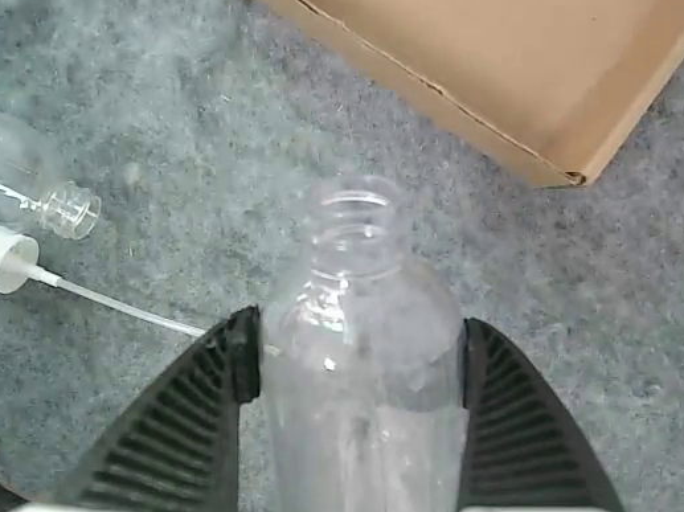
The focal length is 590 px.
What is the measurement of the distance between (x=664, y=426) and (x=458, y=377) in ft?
0.488

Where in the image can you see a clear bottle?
(360, 319)

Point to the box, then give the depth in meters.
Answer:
[499,28], 0.228 meters

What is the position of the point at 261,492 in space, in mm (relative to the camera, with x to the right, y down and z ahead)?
(-32, 94, 243)

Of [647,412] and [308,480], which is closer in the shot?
[308,480]

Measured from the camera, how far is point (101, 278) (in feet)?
0.797

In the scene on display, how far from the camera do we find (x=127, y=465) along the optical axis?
0.296 ft

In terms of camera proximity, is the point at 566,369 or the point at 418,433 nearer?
the point at 418,433

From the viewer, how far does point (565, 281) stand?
233 millimetres

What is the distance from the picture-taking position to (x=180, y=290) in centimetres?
24.1

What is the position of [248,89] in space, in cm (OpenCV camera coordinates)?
(-3.7, -6.6, 23.6)

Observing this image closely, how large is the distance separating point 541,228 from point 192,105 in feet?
0.480

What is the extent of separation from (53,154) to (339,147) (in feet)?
0.372

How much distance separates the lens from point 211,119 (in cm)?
23.7

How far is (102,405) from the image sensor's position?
245 mm

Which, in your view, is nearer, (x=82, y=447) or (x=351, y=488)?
(x=351, y=488)

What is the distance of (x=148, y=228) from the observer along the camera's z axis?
9.47 inches

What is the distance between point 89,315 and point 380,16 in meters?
0.165

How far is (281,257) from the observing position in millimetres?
238
